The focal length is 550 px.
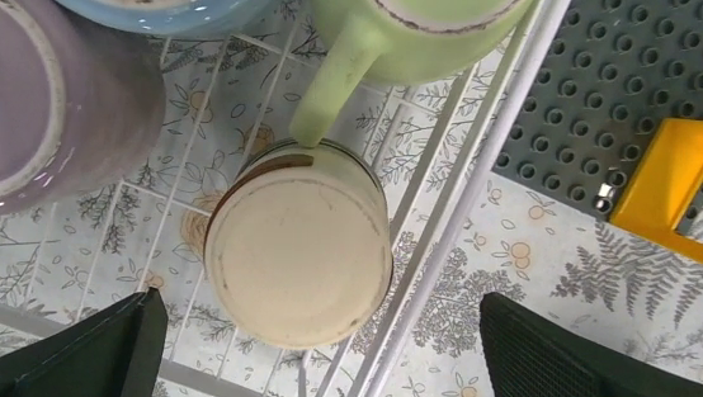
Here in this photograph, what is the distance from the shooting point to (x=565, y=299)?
13.06 inches

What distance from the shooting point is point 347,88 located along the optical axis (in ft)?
0.593

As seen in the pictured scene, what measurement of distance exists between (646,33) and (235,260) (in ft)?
0.822

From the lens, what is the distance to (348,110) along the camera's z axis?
12.00 inches

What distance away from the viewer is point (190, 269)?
31.6 centimetres

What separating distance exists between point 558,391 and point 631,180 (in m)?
0.247

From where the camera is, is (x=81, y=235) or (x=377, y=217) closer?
(x=377, y=217)

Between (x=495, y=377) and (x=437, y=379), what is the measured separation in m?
0.215

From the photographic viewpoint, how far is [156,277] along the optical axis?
316 millimetres

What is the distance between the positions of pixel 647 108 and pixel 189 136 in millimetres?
251

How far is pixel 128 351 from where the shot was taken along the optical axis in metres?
0.117

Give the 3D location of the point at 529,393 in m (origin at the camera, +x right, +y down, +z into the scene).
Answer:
(0.036, 0.040, 0.110)

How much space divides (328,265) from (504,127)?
0.072m

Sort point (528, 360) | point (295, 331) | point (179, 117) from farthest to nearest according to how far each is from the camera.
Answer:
point (179, 117)
point (295, 331)
point (528, 360)

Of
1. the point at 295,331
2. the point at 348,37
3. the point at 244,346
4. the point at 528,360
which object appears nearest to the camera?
the point at 528,360

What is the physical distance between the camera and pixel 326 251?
0.604 ft

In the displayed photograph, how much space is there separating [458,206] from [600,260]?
0.649ft

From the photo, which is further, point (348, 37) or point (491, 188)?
point (491, 188)

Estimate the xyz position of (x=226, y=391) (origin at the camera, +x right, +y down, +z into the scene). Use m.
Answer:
(-0.074, 0.113, 0.311)

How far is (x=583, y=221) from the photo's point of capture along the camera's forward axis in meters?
0.324

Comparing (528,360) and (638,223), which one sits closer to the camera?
(528,360)

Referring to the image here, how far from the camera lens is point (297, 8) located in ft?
0.963

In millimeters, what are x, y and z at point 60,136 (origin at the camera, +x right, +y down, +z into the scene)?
(-93, -20, 172)
